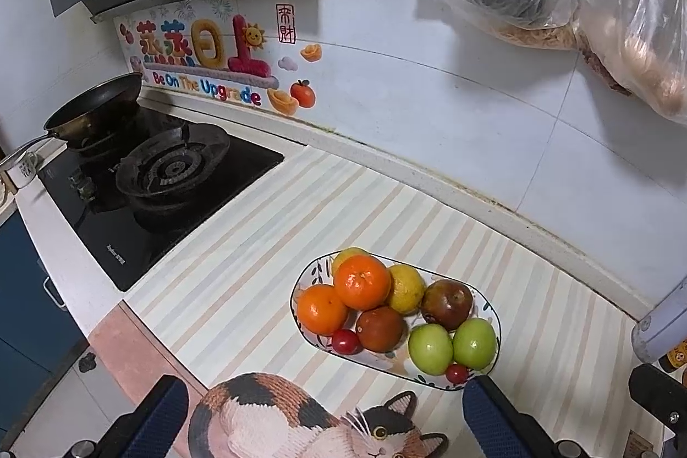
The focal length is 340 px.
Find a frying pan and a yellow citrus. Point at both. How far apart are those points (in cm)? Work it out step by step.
Frying pan: pixel (96, 109), depth ~ 60.6 cm
Yellow citrus: pixel (405, 288), depth ~ 39.6 cm
Difference across the image ~ 77.4 cm
Depth difference = 60.6 - 39.6 = 21.0 cm
Distance = sqrt(difference across the image**2 + depth difference**2) = sqrt(77.4**2 + 21.0**2) = 80.2 cm
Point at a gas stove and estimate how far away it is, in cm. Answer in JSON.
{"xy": [168, 192], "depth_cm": 53.3}
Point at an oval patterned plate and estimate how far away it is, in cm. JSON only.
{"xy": [489, 310], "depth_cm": 41.6}
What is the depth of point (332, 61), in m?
0.498
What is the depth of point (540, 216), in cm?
46.4
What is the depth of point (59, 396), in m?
1.103
